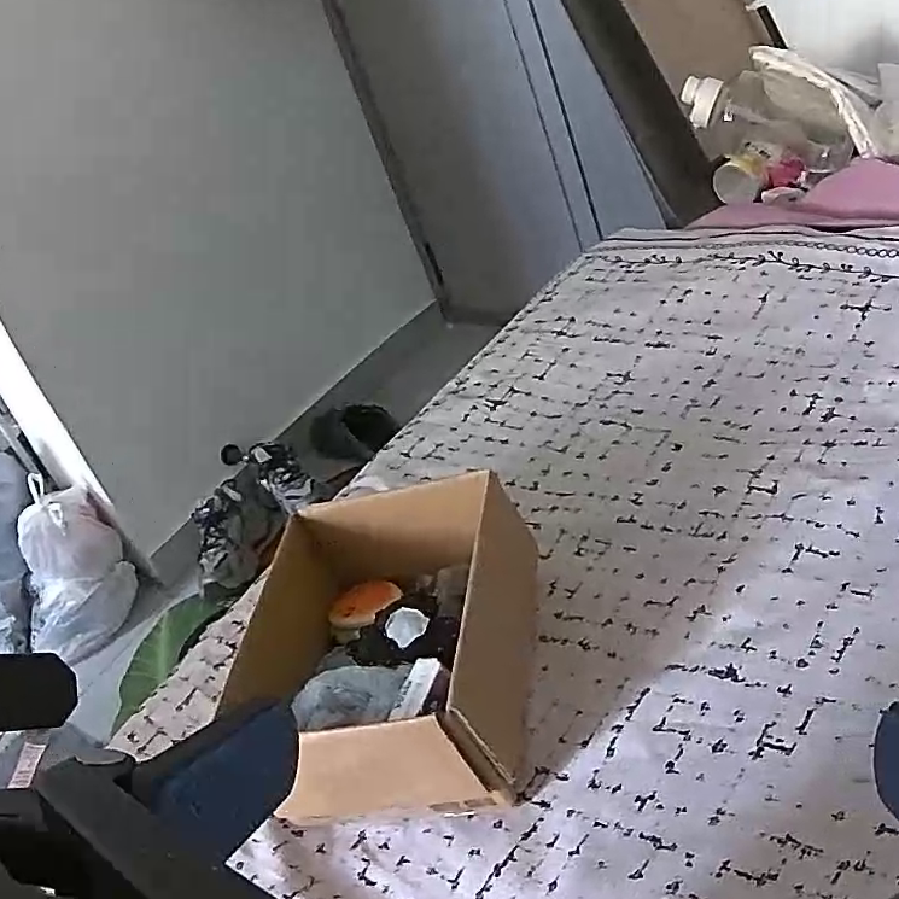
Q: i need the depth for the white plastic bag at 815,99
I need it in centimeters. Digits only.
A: 100.1
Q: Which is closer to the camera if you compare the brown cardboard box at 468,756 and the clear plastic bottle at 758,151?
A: brown cardboard box
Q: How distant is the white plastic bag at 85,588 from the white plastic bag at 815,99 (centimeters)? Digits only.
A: 143.0
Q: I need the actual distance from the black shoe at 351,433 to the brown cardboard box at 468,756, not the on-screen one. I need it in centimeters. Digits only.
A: 131.6
